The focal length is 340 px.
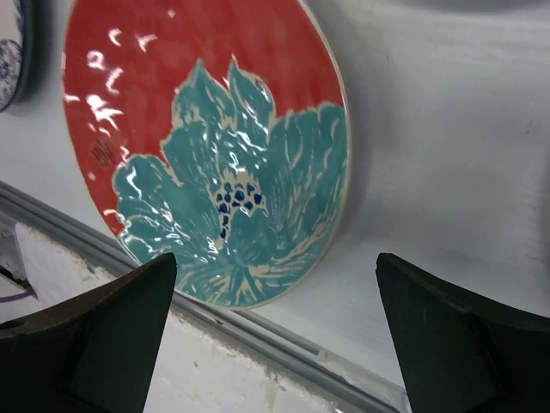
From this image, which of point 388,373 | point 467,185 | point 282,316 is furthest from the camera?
point 282,316

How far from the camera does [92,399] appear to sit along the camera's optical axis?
83mm

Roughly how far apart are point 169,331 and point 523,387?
0.287m

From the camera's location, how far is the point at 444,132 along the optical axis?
0.476 ft

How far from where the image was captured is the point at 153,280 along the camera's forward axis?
0.404 feet

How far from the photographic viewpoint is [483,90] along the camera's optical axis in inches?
5.25

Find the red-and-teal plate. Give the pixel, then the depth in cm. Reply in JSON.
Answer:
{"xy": [215, 146], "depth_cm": 20.3}

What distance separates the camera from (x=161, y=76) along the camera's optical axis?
205 mm

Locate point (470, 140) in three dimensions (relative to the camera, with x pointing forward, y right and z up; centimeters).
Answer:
(14.1, 8.1, 2.9)

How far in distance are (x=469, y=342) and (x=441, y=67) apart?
110mm

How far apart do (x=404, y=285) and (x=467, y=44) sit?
0.319 ft

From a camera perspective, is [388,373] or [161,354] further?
[161,354]

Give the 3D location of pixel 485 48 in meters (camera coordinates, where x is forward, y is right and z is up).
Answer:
(0.129, 0.080, 0.062)

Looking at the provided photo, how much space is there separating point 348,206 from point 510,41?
9.6cm

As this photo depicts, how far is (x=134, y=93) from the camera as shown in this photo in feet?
0.715

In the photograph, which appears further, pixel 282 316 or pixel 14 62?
pixel 14 62

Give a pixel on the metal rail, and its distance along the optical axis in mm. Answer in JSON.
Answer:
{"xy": [77, 232], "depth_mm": 337}

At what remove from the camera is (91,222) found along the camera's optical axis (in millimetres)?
318

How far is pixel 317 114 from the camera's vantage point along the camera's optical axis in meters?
0.154
